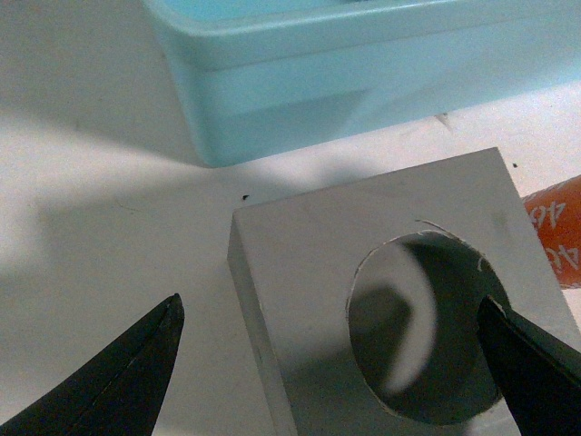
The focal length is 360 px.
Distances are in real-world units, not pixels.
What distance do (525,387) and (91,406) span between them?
0.091 meters

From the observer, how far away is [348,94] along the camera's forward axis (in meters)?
0.147

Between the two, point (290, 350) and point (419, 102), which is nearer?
point (290, 350)

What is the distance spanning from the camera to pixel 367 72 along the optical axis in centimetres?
13.2

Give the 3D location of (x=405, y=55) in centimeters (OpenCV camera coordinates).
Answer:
(4.1, -6.0, 12.9)

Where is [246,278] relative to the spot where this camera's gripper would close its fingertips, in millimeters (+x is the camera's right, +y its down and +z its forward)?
(-22, -5, 3)

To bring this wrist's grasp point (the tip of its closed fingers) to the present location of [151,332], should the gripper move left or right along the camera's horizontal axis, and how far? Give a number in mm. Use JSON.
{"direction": "left", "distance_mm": 41}

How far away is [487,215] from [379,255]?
37mm

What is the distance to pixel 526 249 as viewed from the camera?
0.363 feet

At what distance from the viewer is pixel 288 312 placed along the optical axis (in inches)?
3.64

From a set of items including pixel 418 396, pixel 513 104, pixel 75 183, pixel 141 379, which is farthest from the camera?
pixel 513 104

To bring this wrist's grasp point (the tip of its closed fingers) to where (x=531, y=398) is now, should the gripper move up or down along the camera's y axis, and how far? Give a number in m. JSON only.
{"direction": "down", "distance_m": 0.018}

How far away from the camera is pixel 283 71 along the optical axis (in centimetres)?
11.3

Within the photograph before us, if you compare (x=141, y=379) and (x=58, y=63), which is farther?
(x=58, y=63)

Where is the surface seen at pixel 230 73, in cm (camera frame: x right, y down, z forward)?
(-1.8, -4.4, 10.5)

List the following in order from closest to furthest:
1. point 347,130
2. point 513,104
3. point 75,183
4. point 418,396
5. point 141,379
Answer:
point 141,379 → point 418,396 → point 75,183 → point 347,130 → point 513,104

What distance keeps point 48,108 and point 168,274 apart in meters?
0.103

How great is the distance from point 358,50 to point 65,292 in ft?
0.504

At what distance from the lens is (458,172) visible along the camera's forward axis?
0.114 meters

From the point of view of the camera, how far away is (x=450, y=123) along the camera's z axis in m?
0.221

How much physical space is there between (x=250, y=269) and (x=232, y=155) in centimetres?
9.3

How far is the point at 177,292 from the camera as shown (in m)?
0.167

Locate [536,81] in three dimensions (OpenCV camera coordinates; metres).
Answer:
(0.148, -0.085, 0.215)

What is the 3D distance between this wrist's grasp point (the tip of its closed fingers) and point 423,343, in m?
0.032

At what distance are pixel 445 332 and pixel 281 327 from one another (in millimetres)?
50

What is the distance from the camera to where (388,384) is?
0.323 ft

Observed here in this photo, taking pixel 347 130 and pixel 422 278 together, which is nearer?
pixel 422 278
